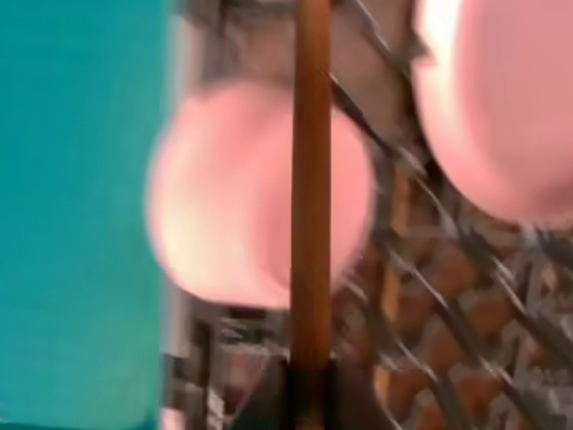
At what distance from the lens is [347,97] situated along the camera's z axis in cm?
32.1

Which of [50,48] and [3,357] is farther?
[3,357]

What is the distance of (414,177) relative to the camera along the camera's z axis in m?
0.326

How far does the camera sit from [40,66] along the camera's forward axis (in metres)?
0.332

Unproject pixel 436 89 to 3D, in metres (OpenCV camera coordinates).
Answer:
(0.080, -0.066, 0.268)

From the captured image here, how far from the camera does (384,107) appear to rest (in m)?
0.322

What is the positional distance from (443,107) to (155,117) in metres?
0.180

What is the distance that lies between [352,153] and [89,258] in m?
0.203

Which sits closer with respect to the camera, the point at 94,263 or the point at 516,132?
the point at 516,132

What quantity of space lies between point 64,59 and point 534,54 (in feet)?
0.903

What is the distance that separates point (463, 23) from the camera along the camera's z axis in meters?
0.261

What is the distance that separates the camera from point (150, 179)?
0.342 m

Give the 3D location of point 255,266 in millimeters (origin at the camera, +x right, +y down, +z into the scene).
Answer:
(-13, 23, 230)

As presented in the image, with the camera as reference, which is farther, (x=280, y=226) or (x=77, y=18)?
(x=77, y=18)

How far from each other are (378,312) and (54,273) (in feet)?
0.723

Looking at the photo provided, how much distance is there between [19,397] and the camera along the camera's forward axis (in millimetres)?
378

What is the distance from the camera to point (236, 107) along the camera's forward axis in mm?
225
